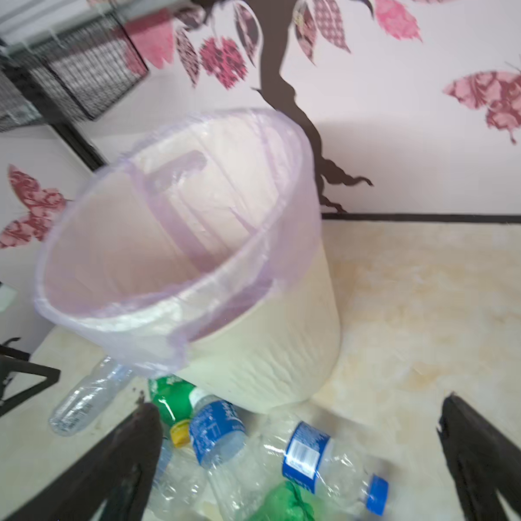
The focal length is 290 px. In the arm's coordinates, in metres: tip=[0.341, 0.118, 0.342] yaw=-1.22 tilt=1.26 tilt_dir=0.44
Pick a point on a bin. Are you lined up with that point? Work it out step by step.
Bin: pixel (255, 352)
Where the gripper would land if lowered straight down: (376, 511)
Error right in the picture ≈ -0.079 m
Error up in the picture ≈ 0.097 m
Picture right, in the arm's axes = (cos(yaw), sin(yaw)) = (cos(-1.22), sin(-1.22)) = (0.344, -0.939)
Picture up, in the arm's axes = (-sin(yaw), cos(yaw)) = (0.939, 0.344)
Move = error right · picture right + error up · picture up = -0.079 · (0.344, -0.939) + 0.097 · (0.939, 0.344) = (0.064, 0.108) m
New position = tip + move = (0.341, 0.118) + (0.064, 0.108) = (0.405, 0.226) m
Distance to move = √(0.064² + 0.108²) = 0.126 m
Lined up (within 0.02 m)? 0.126 ≥ 0.02, so no
